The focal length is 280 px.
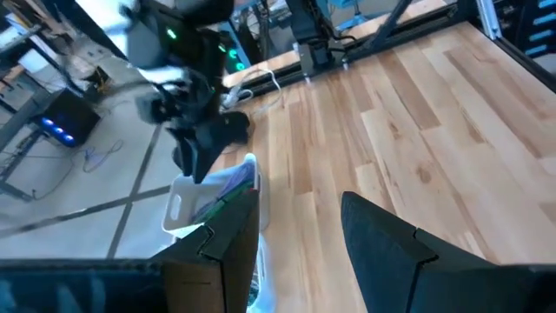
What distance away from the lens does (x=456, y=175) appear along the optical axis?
0.46 m

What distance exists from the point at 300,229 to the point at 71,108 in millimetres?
3633

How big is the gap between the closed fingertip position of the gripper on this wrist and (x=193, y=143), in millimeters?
320

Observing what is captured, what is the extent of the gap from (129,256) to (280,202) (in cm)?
167.7

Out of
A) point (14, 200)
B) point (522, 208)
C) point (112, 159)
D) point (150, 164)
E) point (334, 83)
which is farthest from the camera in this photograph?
point (14, 200)

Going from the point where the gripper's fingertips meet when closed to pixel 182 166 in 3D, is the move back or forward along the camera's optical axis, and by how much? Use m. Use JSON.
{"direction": "forward", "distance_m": 0.320}

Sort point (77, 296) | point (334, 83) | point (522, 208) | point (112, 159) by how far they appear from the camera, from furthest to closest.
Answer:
point (112, 159) > point (334, 83) > point (522, 208) > point (77, 296)

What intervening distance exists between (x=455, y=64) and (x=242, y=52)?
59.16 inches

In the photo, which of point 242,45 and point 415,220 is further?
point 242,45

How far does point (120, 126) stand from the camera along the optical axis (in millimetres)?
3146

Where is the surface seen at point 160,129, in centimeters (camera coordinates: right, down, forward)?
(-116.7, -28.4, 274.2)

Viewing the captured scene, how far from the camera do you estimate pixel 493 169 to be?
44.2cm

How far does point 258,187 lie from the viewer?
52.4 centimetres

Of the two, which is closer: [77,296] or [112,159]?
[77,296]

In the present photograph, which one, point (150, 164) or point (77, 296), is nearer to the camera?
point (77, 296)

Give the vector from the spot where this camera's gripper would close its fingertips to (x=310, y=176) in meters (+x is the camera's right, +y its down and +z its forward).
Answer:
(0.052, 0.017, 0.464)

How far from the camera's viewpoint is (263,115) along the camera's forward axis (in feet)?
2.51

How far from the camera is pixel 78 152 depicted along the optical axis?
312.5 centimetres

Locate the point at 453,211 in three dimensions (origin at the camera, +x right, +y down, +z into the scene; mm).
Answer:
(265, 80, 426)

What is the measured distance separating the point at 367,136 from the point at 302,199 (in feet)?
0.61

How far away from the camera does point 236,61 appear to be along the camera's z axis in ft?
6.99

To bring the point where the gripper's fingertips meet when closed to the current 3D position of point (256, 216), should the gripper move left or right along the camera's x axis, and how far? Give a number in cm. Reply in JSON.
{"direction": "left", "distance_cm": 1.7}

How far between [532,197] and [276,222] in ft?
1.30

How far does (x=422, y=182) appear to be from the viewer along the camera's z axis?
0.47 meters

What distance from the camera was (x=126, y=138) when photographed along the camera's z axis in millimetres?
2912

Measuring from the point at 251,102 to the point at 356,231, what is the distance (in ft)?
2.53

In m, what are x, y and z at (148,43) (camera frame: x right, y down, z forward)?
(-0.145, -0.127, 0.308)
